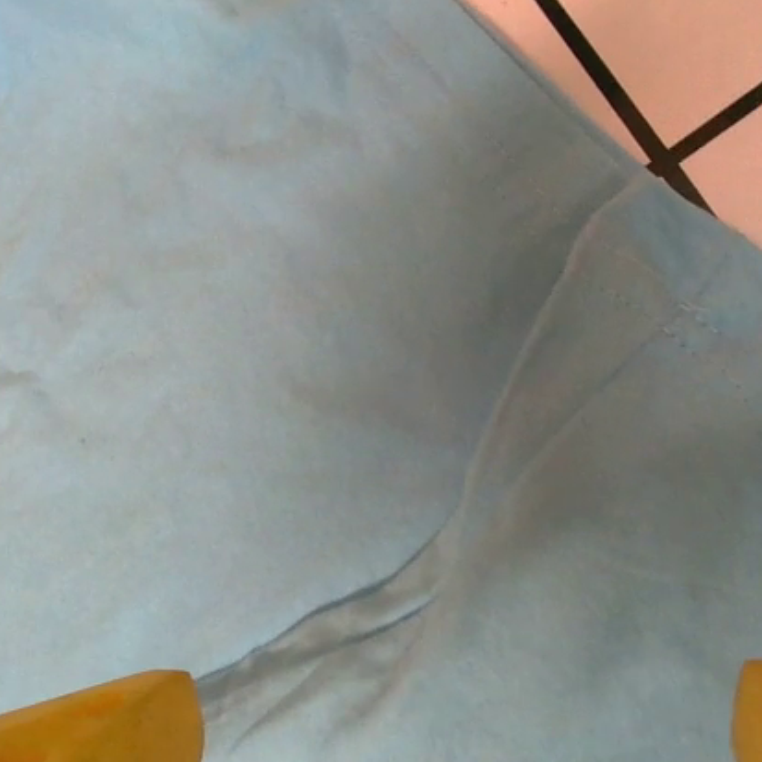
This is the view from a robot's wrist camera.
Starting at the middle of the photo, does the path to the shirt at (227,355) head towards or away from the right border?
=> away from
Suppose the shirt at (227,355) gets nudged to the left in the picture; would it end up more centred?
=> no
